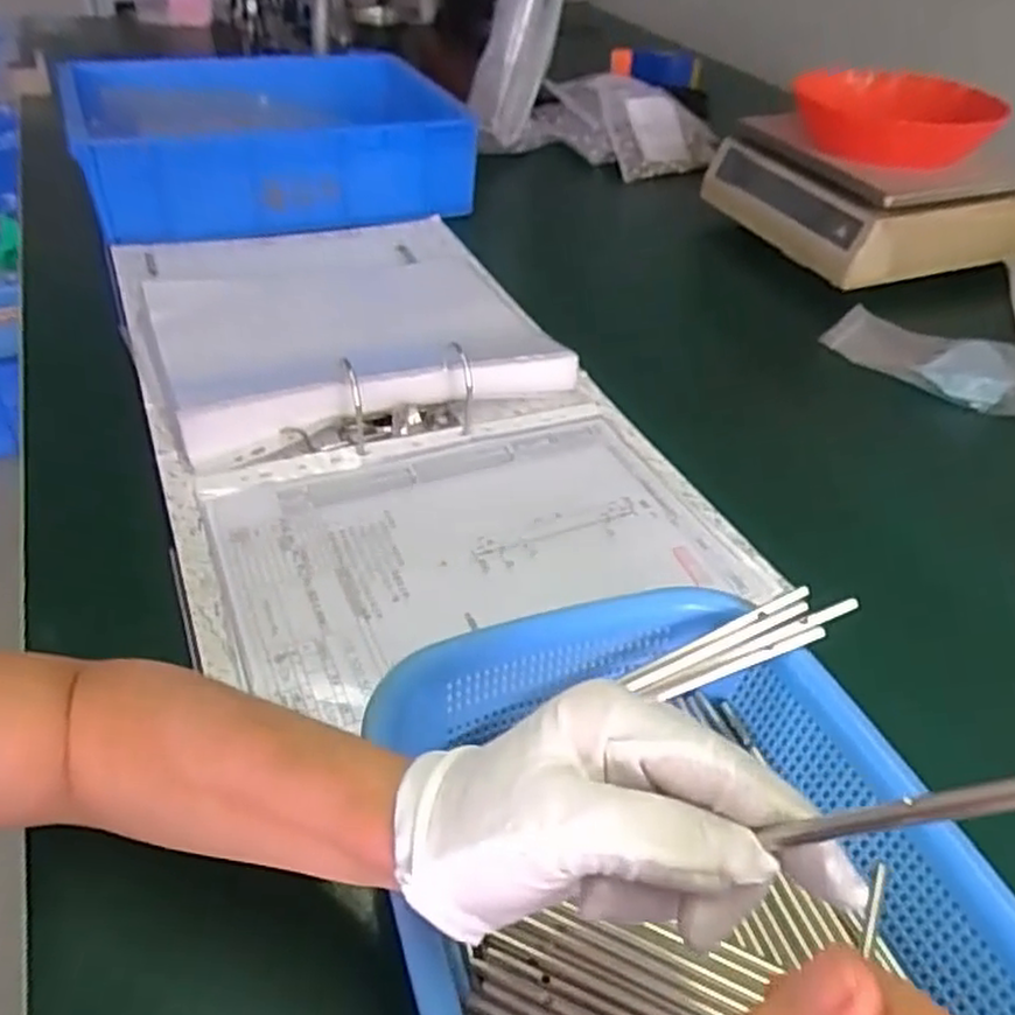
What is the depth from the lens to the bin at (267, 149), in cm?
90.0
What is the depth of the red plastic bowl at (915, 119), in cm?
87.3
